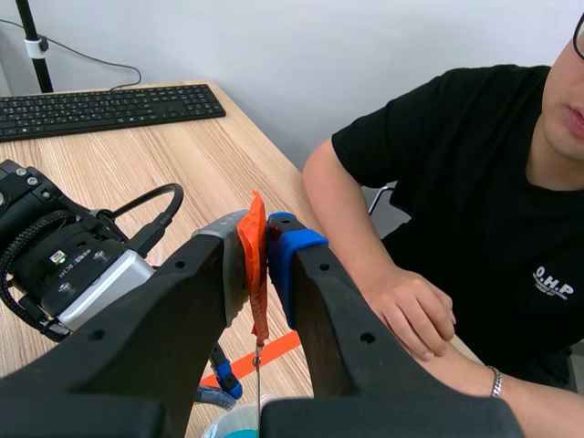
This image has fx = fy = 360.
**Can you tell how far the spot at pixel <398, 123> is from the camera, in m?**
0.556 m

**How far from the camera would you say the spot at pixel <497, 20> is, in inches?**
27.8 in

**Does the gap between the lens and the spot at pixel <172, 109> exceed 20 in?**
yes

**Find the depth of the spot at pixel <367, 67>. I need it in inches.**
31.8 in

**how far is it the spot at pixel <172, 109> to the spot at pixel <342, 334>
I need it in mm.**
751 mm

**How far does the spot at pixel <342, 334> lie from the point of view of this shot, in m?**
0.066 m

